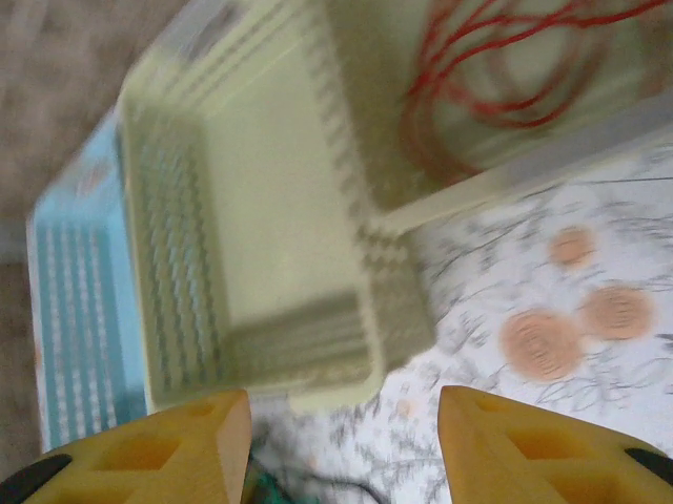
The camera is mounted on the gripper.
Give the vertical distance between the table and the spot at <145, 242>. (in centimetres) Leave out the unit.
7.0
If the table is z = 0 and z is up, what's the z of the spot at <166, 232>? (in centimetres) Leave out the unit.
5.0
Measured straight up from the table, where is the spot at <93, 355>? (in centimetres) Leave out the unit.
3.1
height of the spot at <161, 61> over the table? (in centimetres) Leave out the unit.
6.7
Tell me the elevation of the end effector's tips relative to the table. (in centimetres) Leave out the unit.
16.9
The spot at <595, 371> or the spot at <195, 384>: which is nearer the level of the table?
spot at <595, 371>
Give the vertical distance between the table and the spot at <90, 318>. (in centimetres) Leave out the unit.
2.9
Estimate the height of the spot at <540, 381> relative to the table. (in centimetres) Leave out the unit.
0.0
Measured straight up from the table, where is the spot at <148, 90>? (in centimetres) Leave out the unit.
5.9
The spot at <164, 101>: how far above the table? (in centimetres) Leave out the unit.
4.2
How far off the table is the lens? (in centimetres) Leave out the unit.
24.6
